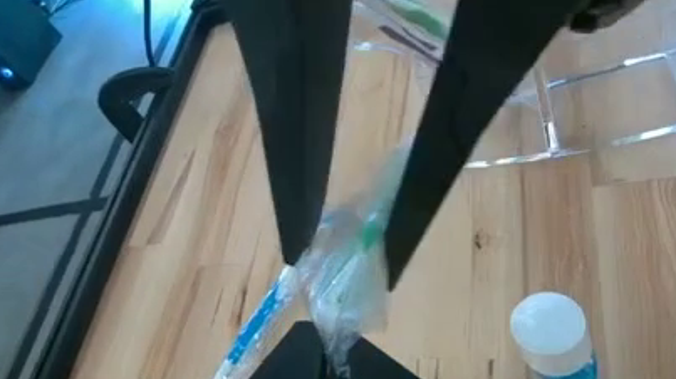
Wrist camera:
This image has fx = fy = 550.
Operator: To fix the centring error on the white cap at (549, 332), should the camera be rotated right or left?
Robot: right
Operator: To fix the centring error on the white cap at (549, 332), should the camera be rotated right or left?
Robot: right
